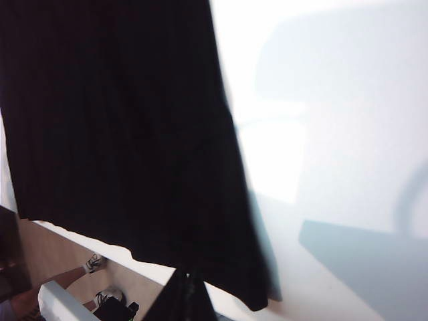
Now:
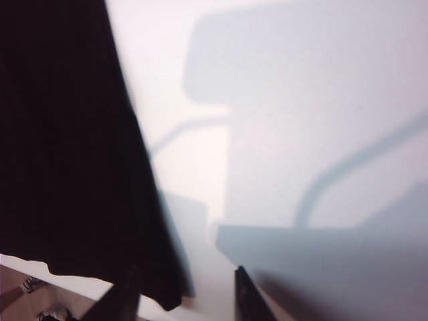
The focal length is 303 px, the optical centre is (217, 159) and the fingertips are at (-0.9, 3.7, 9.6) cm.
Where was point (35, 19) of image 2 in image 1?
[135, 19]
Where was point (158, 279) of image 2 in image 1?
[245, 277]
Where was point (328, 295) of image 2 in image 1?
out of view
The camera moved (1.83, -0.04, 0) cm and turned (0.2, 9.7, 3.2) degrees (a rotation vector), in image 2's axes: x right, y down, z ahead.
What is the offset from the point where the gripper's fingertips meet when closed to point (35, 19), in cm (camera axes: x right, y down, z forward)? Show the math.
Same point in image 1: (135, 19)
Lens distortion: small
Without the rotation = (135, 19) rotated by (-0.2, -9.7, -3.2) degrees = (69, 18)
Shift in x = 69 - 35 = 34 px
Pixels from centre = 69 - 217 = -148 px
Depth = (focal length * move right - pixels from centre * move ahead) / shift = (303 * 1.83 - (-148) * 0) / 34 = (554.49 - 0) / 34 = 554.49 / 34 = 16.3 cm
Right of the camera = (x - centre x) * depth / focal length = (35 - 217) * 16.3 / 303 = -9.8 cm
Down from the camera = (y - centre y) * depth / focal length = (19 - 159) * 16.3 / 303 = -7.5 cm
Offset = (right, down, depth) - fingertips = (-9.8, -7.5, 16.3) - (-0.9, 3.7, 9.6) = (-8.9, -11.2, 6.7) cm
Between the fingers? no
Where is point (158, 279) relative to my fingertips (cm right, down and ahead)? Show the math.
Same point in image 1: (245, 277)
Lens distortion: small
Without the rotation = (245, 277) rotated by (-0.2, -9.7, -3.2) degrees = (200, 278)
Shift in x = 200 - 158 = 42 px
Pixels from centre = 200 - 217 = -17 px
Depth = (focal length * move right - pixels from centre * move ahead) / shift = (303 * 1.83 - (-17) * 0) / 42 = (554.49 - 0) / 42 = 554.49 / 42 = 13.2 cm
Right of the camera = (x - centre x) * depth / focal length = (158 - 217) * 13.2 / 303 = -2.6 cm
Down from the camera = (y - centre y) * depth / focal length = (279 - 159) * 13.2 / 303 = 5.2 cm
Offset = (right, down, depth) - fingertips = (-2.6, 5.2, 13.2) - (-0.9, 3.7, 9.6) = (-1.7, 1.5, 3.6) cm
Between the fingers? no
